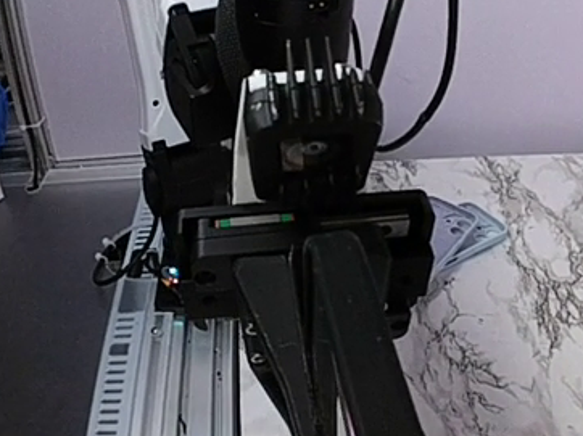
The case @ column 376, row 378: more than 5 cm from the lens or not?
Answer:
Yes.
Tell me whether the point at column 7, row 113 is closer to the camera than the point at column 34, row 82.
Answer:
No.
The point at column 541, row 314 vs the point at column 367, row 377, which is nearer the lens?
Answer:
The point at column 367, row 377.
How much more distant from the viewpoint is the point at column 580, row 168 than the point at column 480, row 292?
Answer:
Approximately 19.3 cm.
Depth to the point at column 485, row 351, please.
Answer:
Approximately 48.9 cm.
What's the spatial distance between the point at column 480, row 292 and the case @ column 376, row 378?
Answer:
Approximately 49.1 cm.
